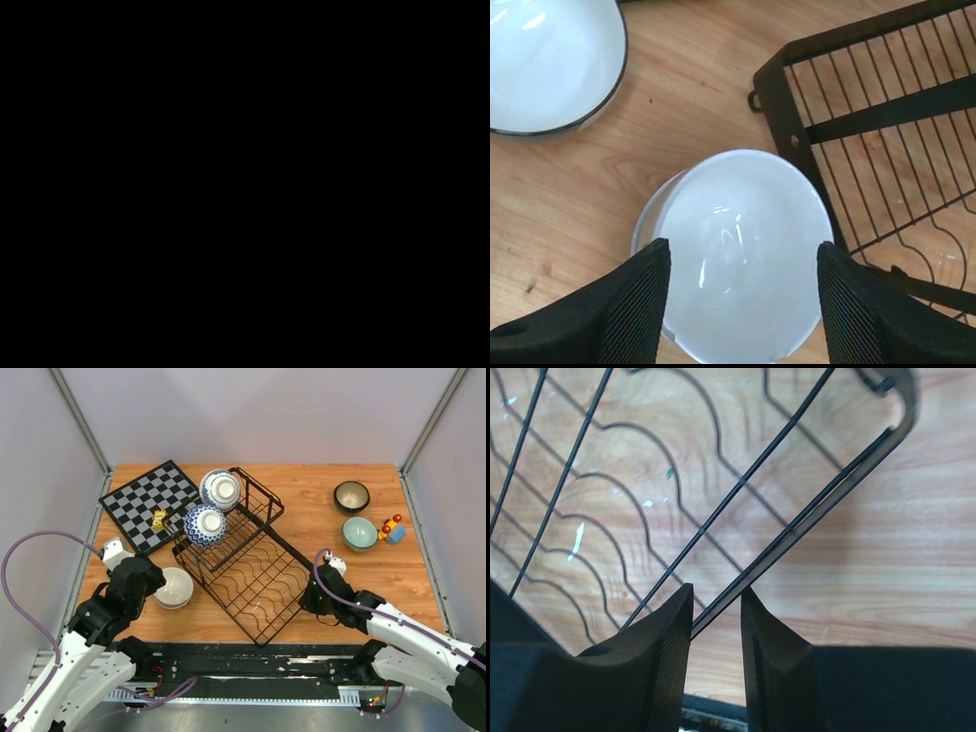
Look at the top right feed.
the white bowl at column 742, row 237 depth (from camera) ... 299mm.
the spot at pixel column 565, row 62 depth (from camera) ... 296mm.
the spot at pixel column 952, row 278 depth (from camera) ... 385mm.
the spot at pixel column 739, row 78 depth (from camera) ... 348mm.
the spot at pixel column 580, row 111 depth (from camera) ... 281mm.
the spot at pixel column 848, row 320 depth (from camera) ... 97mm.
